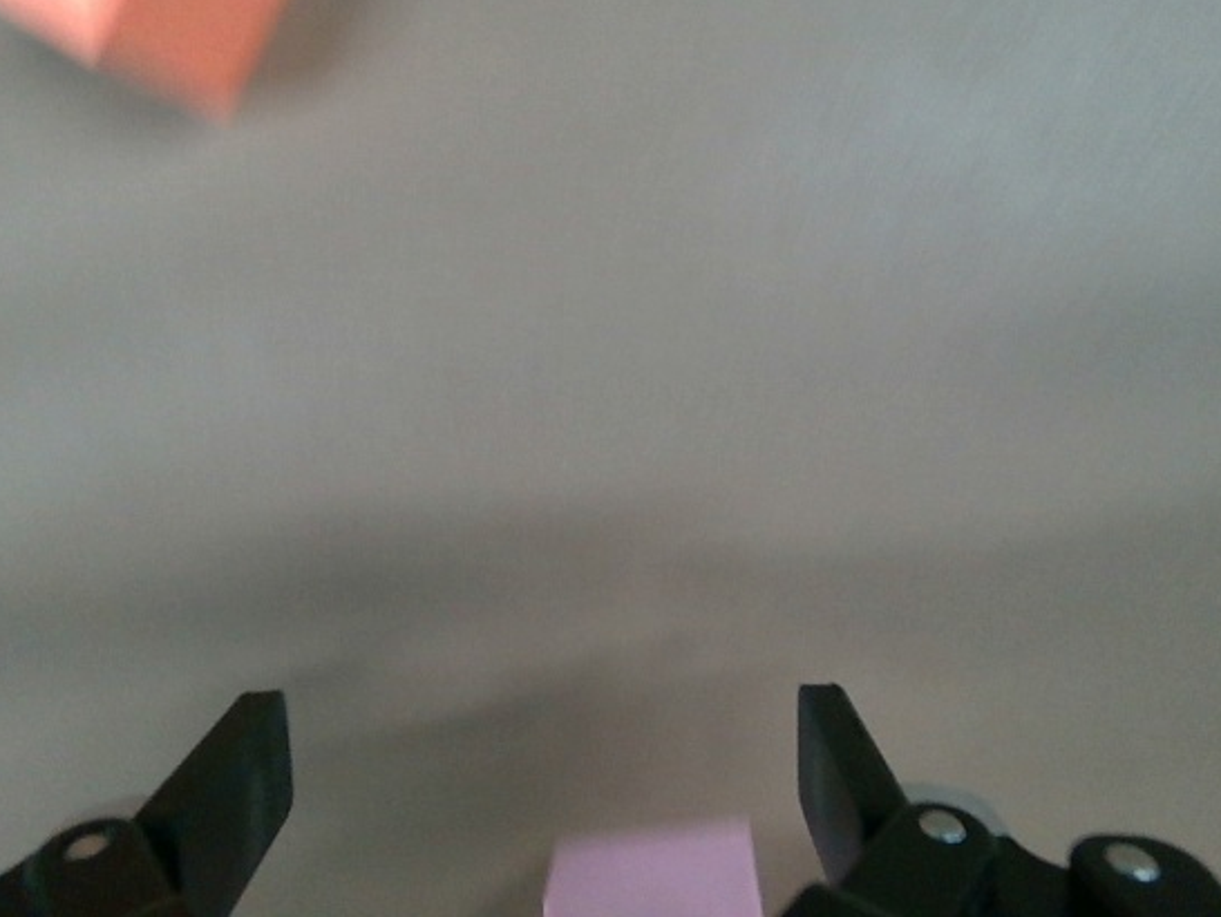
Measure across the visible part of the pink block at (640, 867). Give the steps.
Real span ≈ 6.3 cm
Opposite edges: (551, 867), (754, 867)
Span in pixels = 754 − 551 = 203 px
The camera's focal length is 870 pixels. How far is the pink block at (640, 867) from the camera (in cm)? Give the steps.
Depth = focal length × real span ÷ span in pixels = 870 × 6.3 ÷ 203 = 27.0 cm
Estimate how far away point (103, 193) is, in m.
0.277
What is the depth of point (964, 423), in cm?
25.2
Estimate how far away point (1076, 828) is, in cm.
25.2
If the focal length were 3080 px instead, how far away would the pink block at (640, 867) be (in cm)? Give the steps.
Depth = focal length × real span ÷ span in pixels = 3080 × 6.3 ÷ 203 = 95.6 cm
